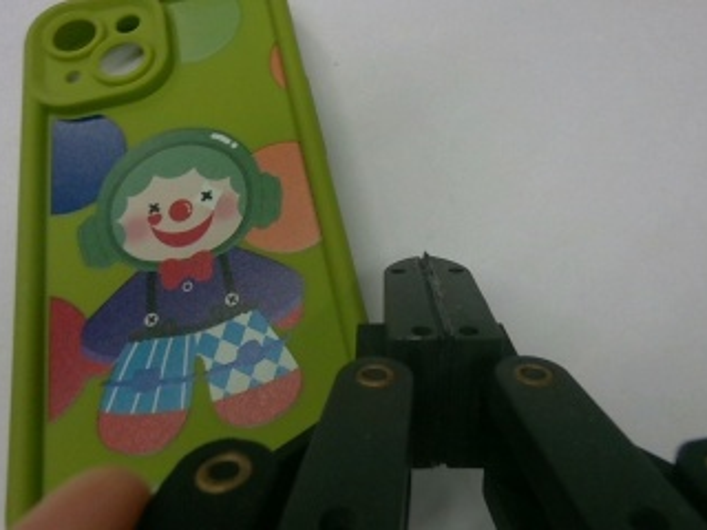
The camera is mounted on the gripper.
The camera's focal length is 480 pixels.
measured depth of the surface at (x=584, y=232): 0.122 meters
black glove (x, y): can't see any black glove
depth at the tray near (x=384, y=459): no tray in this image
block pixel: not found
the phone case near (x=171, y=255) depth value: 0.120 meters
